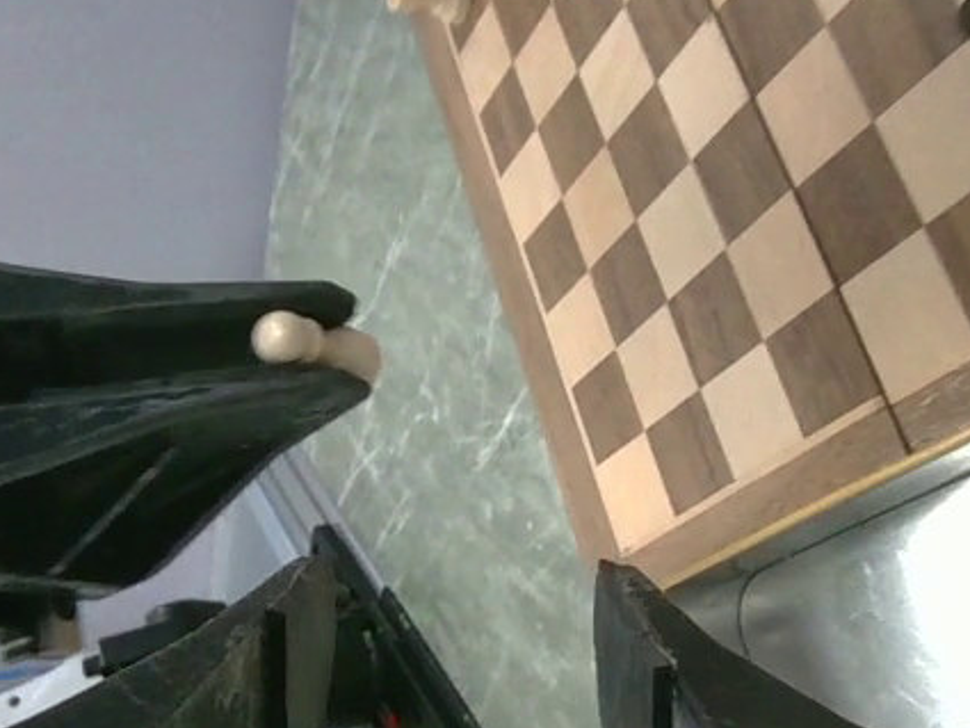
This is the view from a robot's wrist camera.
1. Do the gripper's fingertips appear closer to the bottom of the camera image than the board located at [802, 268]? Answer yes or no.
yes
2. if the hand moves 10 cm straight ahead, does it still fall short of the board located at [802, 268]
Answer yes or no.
yes
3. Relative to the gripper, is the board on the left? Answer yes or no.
no
